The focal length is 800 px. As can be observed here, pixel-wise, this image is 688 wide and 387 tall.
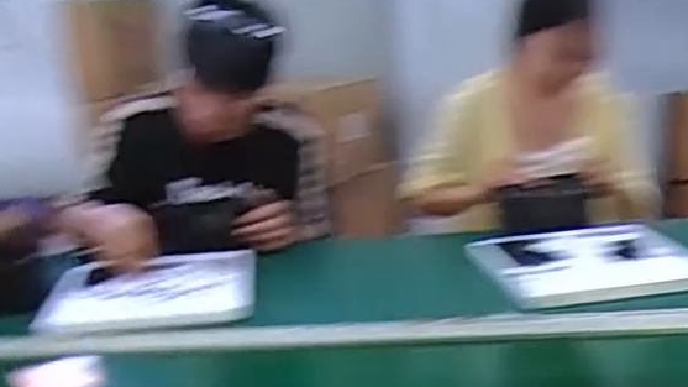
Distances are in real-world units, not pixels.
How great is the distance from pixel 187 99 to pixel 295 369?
65.8 cm

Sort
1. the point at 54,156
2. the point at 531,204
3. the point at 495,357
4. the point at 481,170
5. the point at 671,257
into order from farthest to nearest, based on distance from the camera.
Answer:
the point at 495,357 → the point at 481,170 → the point at 531,204 → the point at 671,257 → the point at 54,156

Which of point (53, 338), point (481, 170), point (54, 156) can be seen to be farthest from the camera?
point (481, 170)

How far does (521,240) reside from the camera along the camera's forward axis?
1.40 metres

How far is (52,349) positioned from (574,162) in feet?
3.40

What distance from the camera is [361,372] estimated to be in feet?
6.64

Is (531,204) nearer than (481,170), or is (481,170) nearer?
(531,204)

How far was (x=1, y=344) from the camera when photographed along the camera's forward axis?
42.93 inches

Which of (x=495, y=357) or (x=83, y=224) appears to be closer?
(x=83, y=224)

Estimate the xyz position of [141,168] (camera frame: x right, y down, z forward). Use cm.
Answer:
(-43.6, -5.3, 172.7)

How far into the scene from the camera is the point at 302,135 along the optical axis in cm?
176.8

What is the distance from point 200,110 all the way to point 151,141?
16.4 centimetres

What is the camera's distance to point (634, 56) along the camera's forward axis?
96.0cm

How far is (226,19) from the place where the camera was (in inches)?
59.62

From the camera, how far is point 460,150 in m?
1.66

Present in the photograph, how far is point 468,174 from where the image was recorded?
1665 millimetres

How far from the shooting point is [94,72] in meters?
2.42

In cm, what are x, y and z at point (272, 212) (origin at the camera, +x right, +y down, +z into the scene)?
(-12.9, 3.3, 144.7)

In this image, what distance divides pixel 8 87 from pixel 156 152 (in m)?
1.18

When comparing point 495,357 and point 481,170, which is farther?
point 495,357

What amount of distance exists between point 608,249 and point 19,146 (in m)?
1.00

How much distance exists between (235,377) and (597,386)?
2.401 feet

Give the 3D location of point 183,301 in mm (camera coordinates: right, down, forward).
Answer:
(-248, 166, 1236)
